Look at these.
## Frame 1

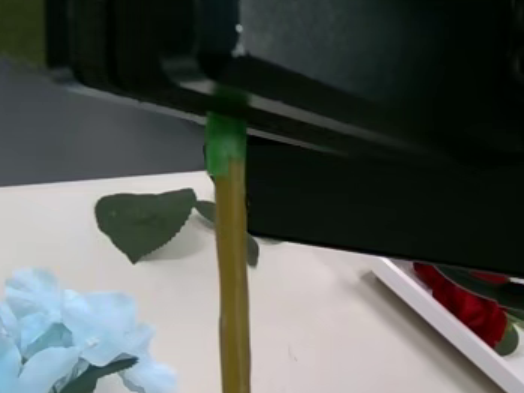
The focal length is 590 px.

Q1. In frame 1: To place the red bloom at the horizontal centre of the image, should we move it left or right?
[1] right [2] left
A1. [2]

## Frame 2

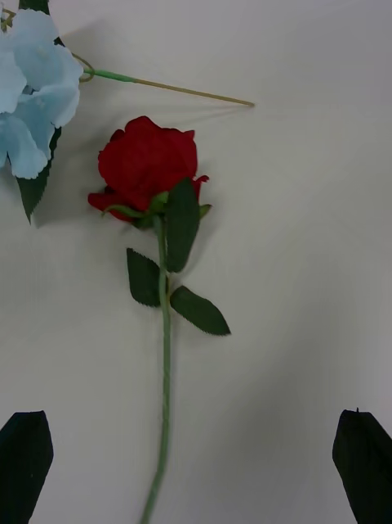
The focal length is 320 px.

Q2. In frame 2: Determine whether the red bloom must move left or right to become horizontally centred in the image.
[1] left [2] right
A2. [2]

